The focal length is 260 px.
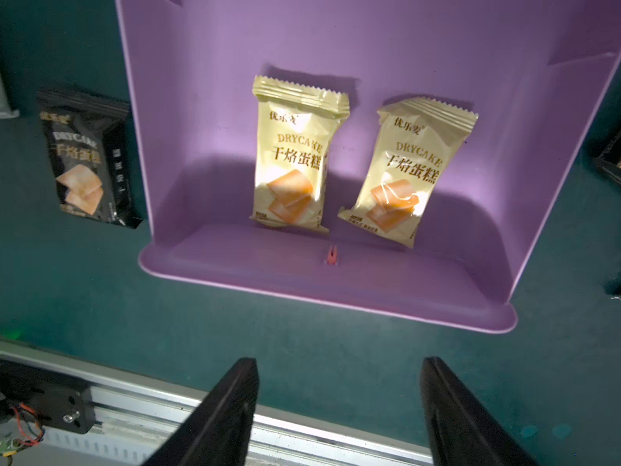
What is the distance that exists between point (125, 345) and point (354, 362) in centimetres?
21.7

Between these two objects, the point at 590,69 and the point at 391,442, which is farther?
the point at 391,442

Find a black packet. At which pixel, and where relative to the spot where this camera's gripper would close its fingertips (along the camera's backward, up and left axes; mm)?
(87,161), offset (-89, 94, 155)

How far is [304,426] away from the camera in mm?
266

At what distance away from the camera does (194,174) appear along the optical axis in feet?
0.573

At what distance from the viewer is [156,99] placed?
0.138 meters

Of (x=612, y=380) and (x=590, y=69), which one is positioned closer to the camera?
(x=590, y=69)

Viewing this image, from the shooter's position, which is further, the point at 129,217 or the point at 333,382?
the point at 333,382

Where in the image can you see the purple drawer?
(356, 299)

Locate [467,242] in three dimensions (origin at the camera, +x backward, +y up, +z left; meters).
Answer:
(-0.174, -0.006, -0.110)

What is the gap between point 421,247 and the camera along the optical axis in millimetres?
184

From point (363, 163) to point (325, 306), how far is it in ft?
0.368

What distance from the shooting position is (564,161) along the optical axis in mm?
115

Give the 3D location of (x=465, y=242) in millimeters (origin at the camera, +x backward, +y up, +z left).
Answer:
(-175, -6, -109)

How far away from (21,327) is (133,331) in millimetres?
114

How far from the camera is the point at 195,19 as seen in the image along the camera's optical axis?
15.4 centimetres

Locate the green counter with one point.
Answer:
(72, 291)

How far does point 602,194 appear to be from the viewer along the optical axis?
15.4 centimetres

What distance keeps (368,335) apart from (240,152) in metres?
0.169

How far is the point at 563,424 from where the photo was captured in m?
0.229
